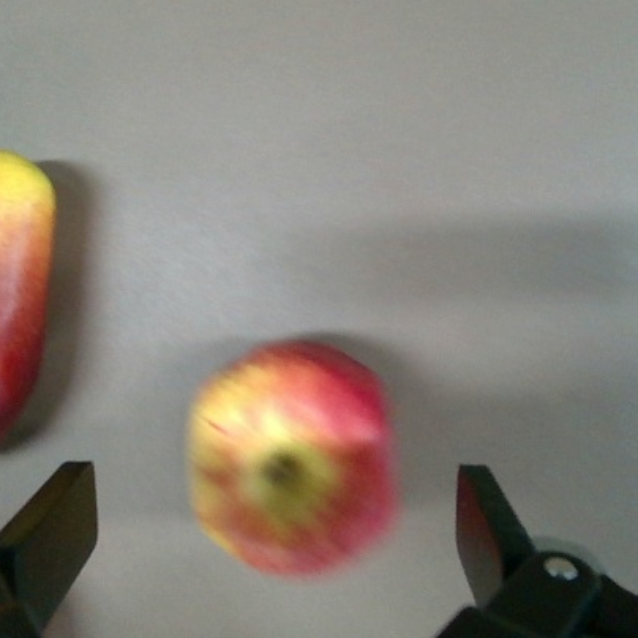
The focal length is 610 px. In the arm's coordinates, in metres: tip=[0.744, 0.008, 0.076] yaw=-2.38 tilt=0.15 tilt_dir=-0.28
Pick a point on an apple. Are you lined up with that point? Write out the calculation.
Apple: at (294, 484)
Spot straight below the gripper: (281, 484)
Gap right in the image ≈ 0.004 m
Gap up in the image ≈ 0.000 m
Image right, in the arm's axes = (cos(yaw), sin(yaw)) = (cos(-2.38), sin(-2.38)) = (-0.724, -0.690)
Image up, in the arm's axes = (-sin(yaw), cos(yaw)) = (0.690, -0.724)
Move = gap right * image right + gap up * image up = 0.004 * (-0.724, -0.690) + 0.000 * (0.690, -0.724) = (-0.003, -0.003) m
Goal = tip + move = (0.744, 0.008) + (-0.003, -0.003) = (0.741, 0.005) m
Distance to move = sqrt((-0.003)^2 + (-0.003)^2) = 0.004 m
Lined up (within 0.02 m)? 0.004 < 0.02, so yes
